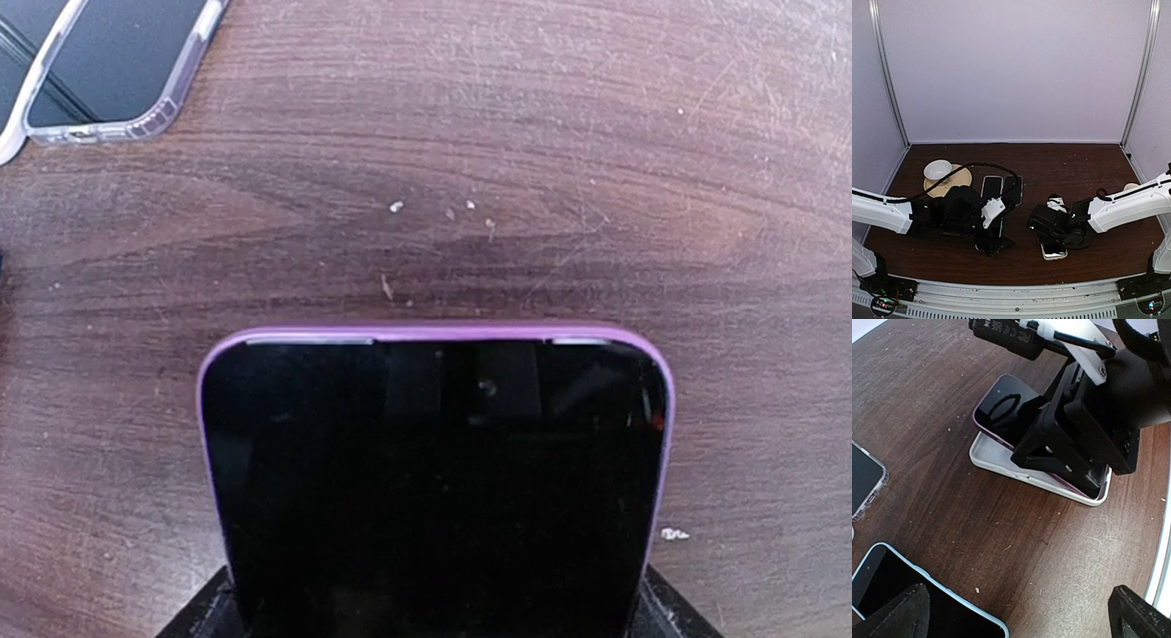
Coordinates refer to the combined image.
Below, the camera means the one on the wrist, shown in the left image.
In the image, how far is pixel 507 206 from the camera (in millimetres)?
146

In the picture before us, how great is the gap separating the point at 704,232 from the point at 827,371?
6.5cm

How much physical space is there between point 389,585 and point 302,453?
0.082 feet

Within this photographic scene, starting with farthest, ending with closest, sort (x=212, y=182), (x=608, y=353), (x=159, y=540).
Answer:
(x=212, y=182) > (x=159, y=540) > (x=608, y=353)

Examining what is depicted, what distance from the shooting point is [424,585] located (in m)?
0.070

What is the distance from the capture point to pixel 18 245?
0.145 meters

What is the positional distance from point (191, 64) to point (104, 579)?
17.5 cm

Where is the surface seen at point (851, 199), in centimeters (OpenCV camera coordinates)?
(17.0, -4.8, 15.0)

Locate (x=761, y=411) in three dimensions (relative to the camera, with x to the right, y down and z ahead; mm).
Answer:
(103, 28, 131)

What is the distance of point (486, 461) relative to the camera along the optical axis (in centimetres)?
6.8

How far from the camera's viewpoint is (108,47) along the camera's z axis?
0.506 feet

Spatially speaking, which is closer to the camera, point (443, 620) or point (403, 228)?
point (443, 620)

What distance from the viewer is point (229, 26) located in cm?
16.6

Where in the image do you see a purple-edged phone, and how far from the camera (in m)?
(437, 477), 0.068 m

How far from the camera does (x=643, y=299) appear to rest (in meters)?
0.140

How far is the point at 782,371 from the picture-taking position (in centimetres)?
13.4

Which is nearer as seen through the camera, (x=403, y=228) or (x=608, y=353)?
(x=608, y=353)

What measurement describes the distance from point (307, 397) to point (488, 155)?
10.8 cm
